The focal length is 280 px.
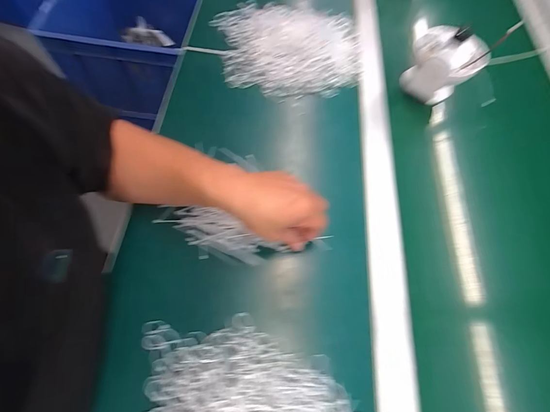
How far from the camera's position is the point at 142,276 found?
34.9cm

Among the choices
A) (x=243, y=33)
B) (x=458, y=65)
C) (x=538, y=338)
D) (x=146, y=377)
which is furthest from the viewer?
(x=538, y=338)

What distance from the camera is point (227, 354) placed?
319 mm

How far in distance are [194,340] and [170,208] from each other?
0.175 metres

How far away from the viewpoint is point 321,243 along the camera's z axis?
38.9cm

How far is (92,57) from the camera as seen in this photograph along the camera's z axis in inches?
30.67

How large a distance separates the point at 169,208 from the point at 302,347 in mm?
252

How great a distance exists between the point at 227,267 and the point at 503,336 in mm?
916

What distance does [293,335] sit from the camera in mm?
334

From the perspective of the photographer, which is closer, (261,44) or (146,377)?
(146,377)

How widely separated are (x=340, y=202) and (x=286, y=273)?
0.534 feet

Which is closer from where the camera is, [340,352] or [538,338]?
[340,352]

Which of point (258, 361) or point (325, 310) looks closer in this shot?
point (258, 361)

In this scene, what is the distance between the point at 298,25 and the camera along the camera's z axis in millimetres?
556

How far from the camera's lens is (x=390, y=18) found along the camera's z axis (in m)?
0.800

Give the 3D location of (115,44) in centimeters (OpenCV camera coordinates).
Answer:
(-42.1, -42.8, 73.7)

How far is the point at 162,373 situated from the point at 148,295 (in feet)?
0.288

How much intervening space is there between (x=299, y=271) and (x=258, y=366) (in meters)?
0.123

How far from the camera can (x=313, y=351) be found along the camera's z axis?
1.076 feet

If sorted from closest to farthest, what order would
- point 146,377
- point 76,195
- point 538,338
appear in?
1. point 76,195
2. point 146,377
3. point 538,338

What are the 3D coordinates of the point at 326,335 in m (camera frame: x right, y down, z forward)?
(0.062, 0.157, 0.337)

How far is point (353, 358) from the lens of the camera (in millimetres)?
327

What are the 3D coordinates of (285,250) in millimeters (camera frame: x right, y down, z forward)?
(15, 61, 380)
